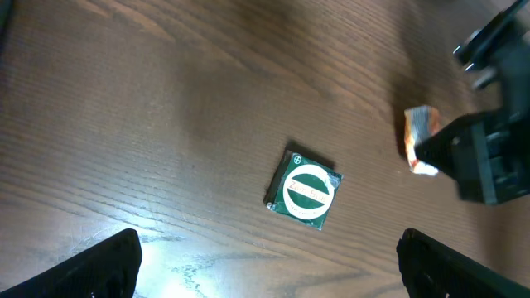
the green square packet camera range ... 0.270 metres
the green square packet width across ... 0.065 metres
